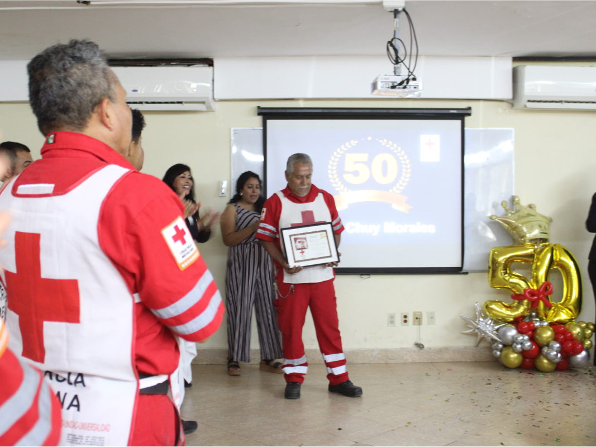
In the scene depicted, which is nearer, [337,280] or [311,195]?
[311,195]

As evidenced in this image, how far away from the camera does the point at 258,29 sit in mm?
3386

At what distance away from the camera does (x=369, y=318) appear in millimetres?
4162

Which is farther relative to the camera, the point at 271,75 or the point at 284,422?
the point at 271,75

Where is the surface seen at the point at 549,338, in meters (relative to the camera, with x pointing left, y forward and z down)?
(-1.93, 3.75, 0.89)

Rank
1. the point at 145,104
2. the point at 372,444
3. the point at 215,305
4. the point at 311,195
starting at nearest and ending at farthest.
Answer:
the point at 215,305, the point at 372,444, the point at 311,195, the point at 145,104

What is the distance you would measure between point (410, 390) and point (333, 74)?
2.57 meters

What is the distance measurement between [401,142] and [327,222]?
1.32 m

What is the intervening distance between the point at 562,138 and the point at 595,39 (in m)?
0.84

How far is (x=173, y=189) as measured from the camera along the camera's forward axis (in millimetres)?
3483

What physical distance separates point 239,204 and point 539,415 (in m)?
2.53

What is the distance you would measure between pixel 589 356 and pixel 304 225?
8.20 feet

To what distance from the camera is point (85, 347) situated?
807 millimetres

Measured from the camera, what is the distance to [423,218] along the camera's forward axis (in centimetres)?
418

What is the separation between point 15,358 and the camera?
46 cm

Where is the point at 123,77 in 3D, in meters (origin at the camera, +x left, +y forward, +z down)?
(1.42, 3.88, -1.19)

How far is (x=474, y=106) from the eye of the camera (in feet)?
13.8

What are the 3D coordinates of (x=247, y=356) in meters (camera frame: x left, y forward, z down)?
(0.40, 3.83, 1.06)

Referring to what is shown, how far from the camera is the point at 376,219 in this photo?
4.16 m

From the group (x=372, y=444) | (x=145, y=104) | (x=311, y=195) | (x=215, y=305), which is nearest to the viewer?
(x=215, y=305)

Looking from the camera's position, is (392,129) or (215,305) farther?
(392,129)

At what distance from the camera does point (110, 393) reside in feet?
2.70

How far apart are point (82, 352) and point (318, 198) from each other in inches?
105
